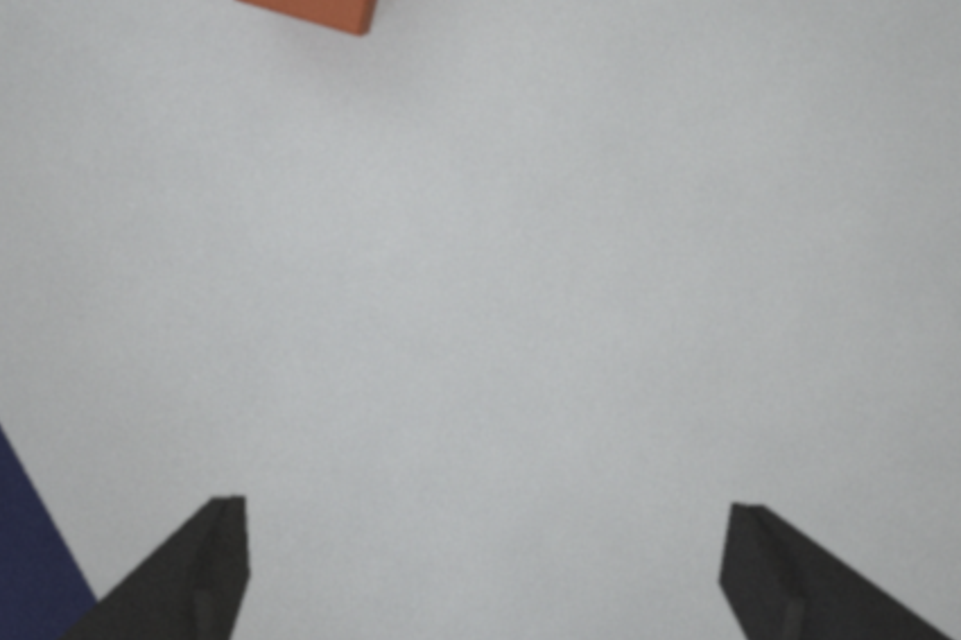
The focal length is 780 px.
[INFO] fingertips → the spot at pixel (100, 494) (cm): 29
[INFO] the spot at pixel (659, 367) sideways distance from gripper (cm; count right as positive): 9
